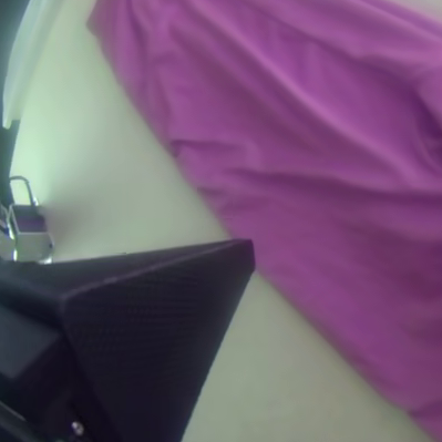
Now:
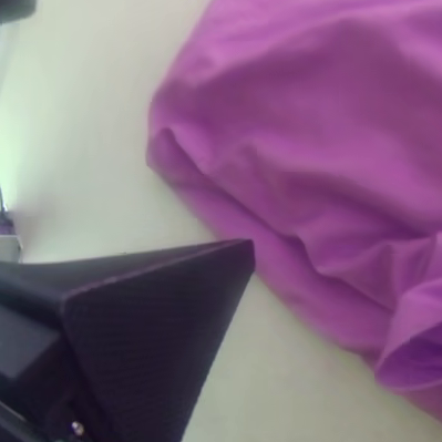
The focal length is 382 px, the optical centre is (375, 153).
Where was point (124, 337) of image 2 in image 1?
on the gripper
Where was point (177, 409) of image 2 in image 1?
on the gripper
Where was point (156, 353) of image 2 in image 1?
on the gripper
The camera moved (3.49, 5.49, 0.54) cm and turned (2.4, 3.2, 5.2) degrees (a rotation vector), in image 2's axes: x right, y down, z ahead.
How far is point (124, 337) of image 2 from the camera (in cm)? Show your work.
In image 1: it moves with the camera, so can't triangulate
Estimated depth ≈ 5.0 cm
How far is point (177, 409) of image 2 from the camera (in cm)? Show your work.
In image 1: it moves with the camera, so can't triangulate
Estimated depth ≈ 6.2 cm
